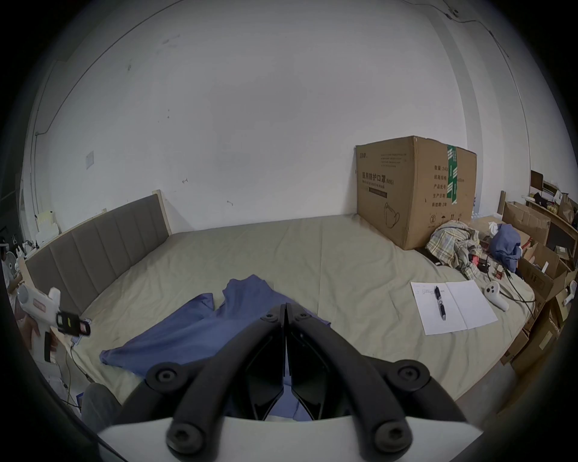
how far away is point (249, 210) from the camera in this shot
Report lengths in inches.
approximately 47.0 in

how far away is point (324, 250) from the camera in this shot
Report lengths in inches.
approximately 29.0 in

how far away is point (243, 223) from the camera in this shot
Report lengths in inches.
approximately 48.3 in

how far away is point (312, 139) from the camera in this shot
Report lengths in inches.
approximately 40.4 in

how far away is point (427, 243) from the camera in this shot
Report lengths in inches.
approximately 23.2 in

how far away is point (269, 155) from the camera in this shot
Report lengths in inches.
approximately 41.8 in

